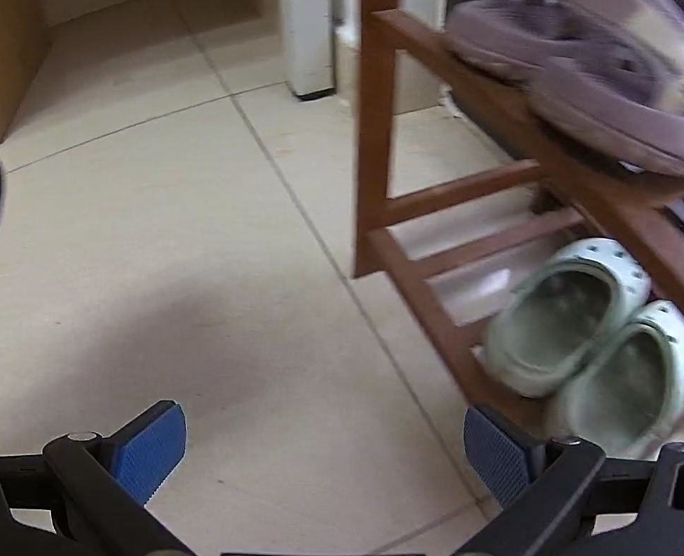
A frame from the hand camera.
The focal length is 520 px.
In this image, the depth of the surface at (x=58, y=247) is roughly 52 centimeters.
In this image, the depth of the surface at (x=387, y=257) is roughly 43 centimeters.
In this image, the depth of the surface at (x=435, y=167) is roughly 60 centimeters.
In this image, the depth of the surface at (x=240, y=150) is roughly 62 centimeters.
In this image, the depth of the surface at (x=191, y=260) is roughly 50 centimeters.
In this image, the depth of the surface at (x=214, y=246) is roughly 52 centimeters.
